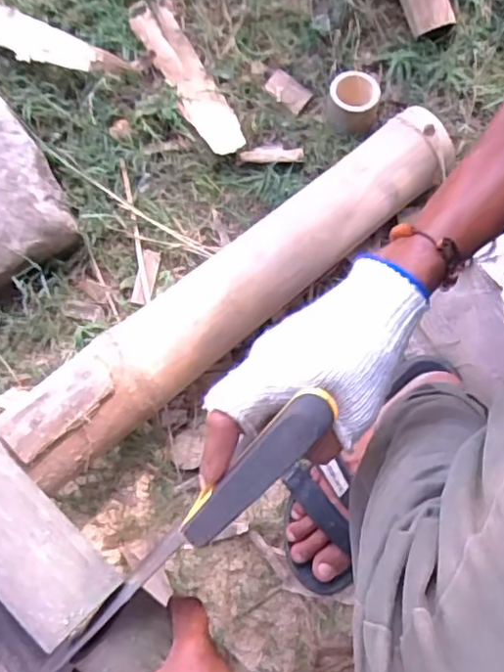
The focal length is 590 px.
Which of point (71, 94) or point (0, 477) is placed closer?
point (0, 477)

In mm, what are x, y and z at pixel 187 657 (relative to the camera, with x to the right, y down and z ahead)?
(-41, 220, 423)

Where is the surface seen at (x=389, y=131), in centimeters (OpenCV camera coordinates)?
(16.0, -23.7, 65.9)

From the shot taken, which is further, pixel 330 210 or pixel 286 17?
pixel 286 17

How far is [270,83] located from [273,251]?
278 mm

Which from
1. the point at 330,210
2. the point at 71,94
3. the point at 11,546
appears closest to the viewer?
the point at 11,546

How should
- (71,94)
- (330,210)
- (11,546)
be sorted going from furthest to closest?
(71,94) → (330,210) → (11,546)

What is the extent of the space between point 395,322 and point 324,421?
2.99 inches

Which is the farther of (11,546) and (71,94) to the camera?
(71,94)

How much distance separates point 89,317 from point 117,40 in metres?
0.332

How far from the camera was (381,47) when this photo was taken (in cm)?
74.1

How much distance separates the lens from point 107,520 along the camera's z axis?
0.666m

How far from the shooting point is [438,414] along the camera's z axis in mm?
425

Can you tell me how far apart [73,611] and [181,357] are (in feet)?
0.753

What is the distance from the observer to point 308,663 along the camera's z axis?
62.3 centimetres

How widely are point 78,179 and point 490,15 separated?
0.567m

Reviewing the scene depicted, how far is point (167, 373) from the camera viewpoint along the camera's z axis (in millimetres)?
571

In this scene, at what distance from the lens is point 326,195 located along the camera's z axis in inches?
24.68

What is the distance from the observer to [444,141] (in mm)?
652

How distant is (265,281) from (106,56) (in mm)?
330

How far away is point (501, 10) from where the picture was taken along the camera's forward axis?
728 millimetres

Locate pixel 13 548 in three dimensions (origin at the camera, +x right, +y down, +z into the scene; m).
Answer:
(-0.162, 0.146, 0.438)

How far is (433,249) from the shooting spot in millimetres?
354
